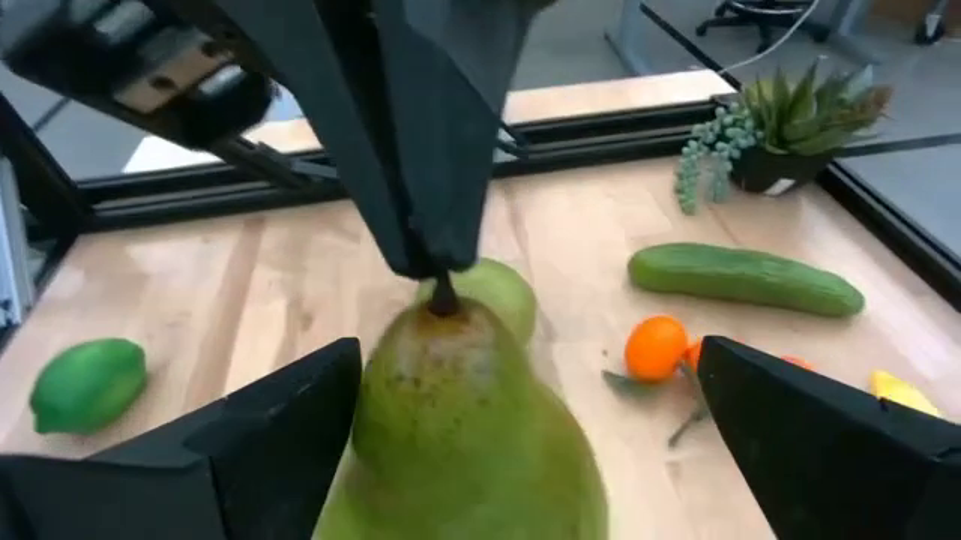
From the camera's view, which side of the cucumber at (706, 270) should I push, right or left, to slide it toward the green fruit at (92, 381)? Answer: Right.
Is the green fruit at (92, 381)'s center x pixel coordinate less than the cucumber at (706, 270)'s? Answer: Yes.
